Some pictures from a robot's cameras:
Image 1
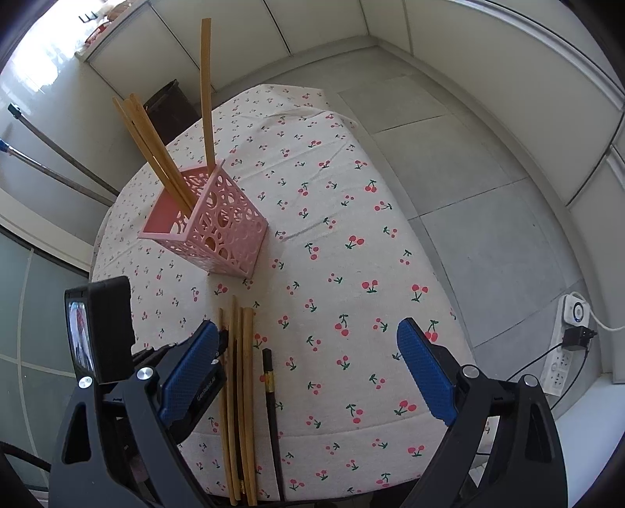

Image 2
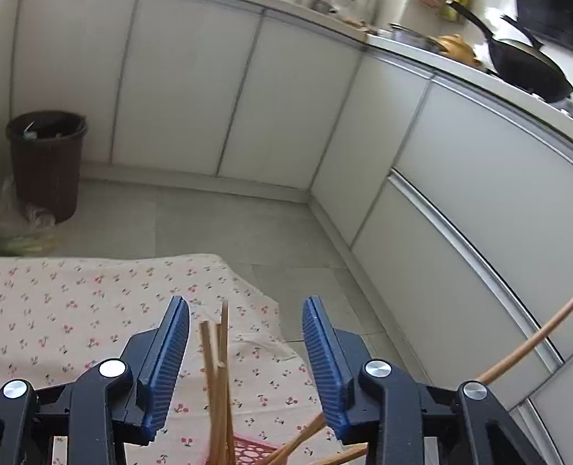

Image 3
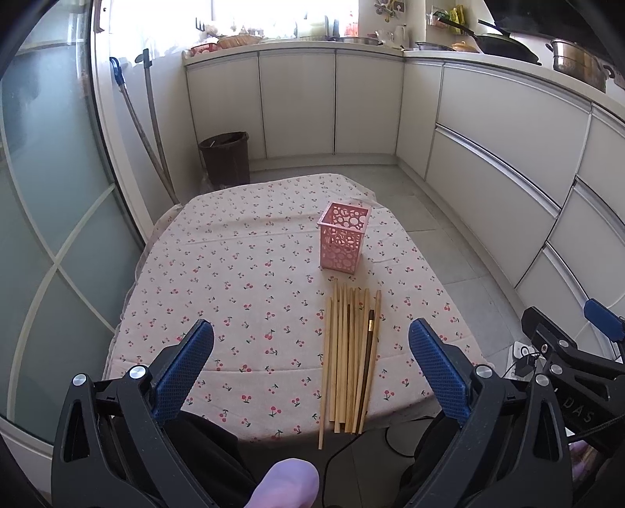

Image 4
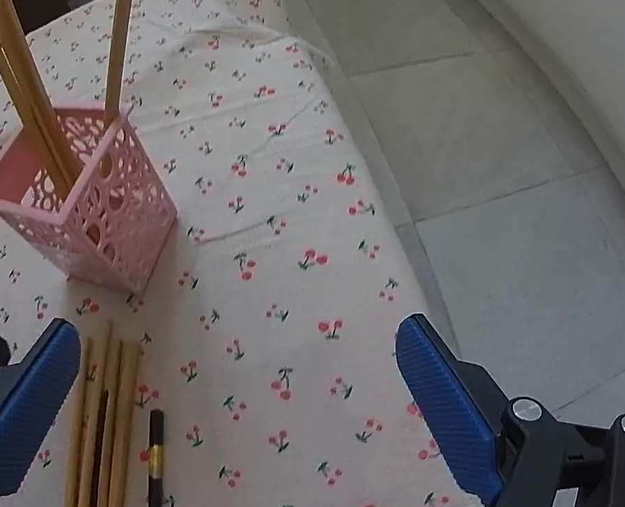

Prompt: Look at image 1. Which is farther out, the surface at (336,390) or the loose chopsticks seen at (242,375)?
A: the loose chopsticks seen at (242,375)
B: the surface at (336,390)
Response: A

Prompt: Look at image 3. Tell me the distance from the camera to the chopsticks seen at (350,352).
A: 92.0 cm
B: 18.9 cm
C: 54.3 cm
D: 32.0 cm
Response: D

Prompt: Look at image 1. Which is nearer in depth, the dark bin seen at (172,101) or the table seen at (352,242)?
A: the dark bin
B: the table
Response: B

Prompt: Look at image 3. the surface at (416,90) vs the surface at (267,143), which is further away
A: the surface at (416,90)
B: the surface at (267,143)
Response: B

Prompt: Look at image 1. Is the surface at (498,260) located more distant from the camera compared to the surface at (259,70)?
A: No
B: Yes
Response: A

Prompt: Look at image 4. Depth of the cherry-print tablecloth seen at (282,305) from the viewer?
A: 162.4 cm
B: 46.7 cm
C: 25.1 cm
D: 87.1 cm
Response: C

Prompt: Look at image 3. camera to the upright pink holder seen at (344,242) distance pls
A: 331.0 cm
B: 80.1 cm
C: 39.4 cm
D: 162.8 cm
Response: C

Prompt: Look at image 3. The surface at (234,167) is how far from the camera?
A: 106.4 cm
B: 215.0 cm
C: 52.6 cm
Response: A

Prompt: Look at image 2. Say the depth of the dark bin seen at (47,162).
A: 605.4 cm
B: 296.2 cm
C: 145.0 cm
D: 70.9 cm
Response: D

